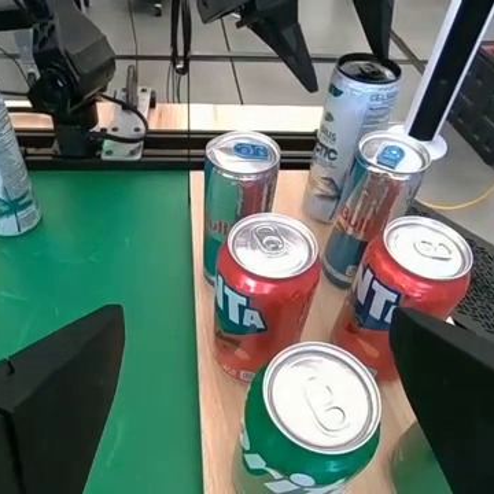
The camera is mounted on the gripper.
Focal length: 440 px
Question: Based on the wrist camera, what up or down move of the end effector aligns it with the green can?
Answer: down 83 mm

Question: If I wanted my jaws lined up with the green can, how far would I slide sideways?
Answer: right 36 mm

Question: Tell me how much farther the gripper must advance to line up with the green can.
Answer: 62 mm

